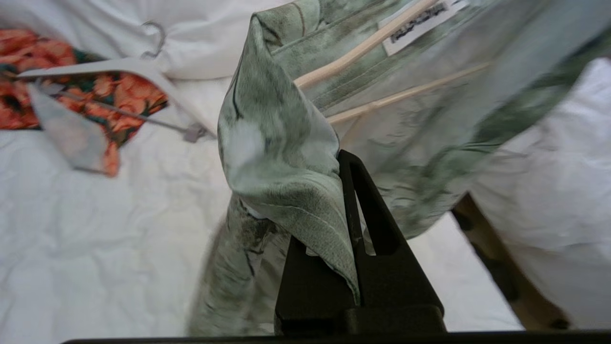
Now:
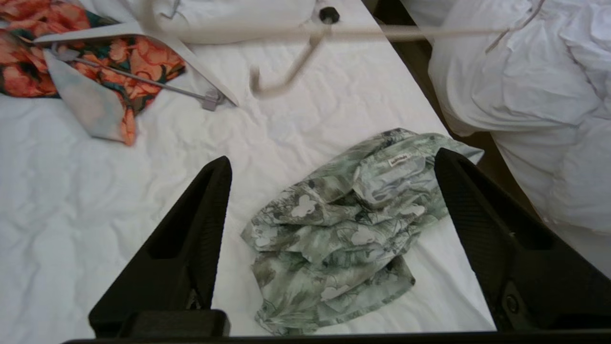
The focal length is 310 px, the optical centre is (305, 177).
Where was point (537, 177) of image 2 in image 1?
[497, 202]
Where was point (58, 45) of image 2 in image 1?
[43, 79]
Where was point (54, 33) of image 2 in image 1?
[39, 68]
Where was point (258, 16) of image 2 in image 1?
[238, 55]
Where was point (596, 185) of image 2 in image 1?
[546, 208]
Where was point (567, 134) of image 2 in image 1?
[519, 163]
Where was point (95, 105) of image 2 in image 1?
[78, 138]
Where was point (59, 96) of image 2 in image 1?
[41, 129]
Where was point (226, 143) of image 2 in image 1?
[208, 174]
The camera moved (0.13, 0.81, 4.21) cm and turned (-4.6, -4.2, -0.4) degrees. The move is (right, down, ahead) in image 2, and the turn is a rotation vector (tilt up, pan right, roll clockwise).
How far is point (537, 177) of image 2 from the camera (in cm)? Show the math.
Match in image 1: (497, 202)
Lens distortion: small
With the camera's turn undone = (497, 202) rotated by (4.6, 4.2, 0.4) degrees = (529, 179)
Shift in x = 529 - 537 = -8 px, too small to triangulate
Depth ≈ 100.6 cm
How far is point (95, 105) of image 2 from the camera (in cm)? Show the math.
Match in image 1: (78, 138)
Lens distortion: small
With the camera's turn undone = (78, 138) rotated by (4.6, 4.2, 0.4) degrees = (109, 113)
Shift in x = 109 - 95 = 14 px
Pixels from centre = 109 - 305 = -196 px
Depth = (focal length * move right - pixels from centre * move ahead) / shift = (310 * 0.13 - (-196) * 4.21) / 14 = (40.3 - (-825.16)) / 14 = 865.46 / 14 = 61.8 cm
